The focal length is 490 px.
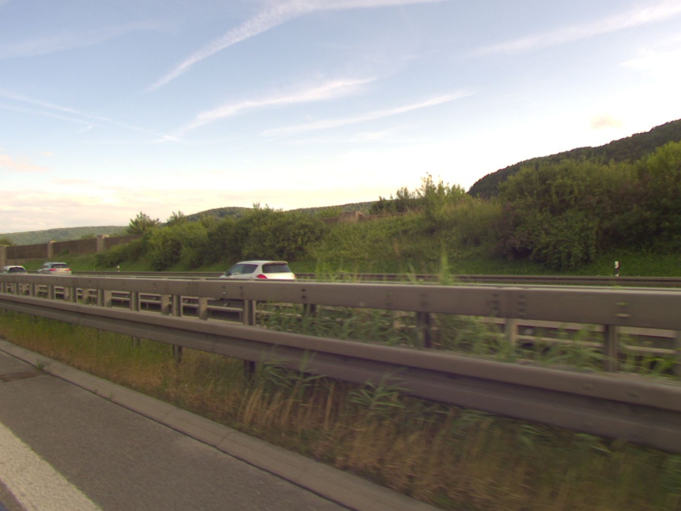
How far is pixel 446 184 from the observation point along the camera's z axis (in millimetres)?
32521

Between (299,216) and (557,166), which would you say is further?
(299,216)

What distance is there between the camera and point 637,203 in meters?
21.7

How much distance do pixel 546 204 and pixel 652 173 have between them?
5.77m

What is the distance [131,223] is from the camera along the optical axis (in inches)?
3036

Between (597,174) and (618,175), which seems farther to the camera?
(618,175)

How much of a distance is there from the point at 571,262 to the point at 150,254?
44.3 meters

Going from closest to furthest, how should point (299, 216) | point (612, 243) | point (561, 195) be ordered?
point (612, 243)
point (561, 195)
point (299, 216)

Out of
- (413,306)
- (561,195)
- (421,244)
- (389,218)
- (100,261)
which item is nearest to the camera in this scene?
(413,306)

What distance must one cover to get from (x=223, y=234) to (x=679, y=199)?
37.8m

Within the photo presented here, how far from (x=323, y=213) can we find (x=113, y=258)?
109 ft

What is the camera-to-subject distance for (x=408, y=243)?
33335mm

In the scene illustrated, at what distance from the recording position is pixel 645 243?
21575 mm

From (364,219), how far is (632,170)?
817 inches

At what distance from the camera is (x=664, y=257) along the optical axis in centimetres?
2082

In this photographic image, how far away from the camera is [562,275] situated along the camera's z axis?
2293 centimetres

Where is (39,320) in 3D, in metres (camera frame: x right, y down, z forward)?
(-6.18, 1.30, 10.74)

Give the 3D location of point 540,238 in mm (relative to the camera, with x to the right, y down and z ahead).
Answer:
(9930, -809, 23847)

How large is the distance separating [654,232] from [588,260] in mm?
3036

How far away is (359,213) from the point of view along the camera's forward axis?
4171 cm

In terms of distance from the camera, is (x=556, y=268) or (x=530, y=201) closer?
(x=556, y=268)

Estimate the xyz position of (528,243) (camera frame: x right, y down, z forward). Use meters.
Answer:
(9.55, -0.58, 24.46)

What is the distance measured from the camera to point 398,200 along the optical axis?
142ft
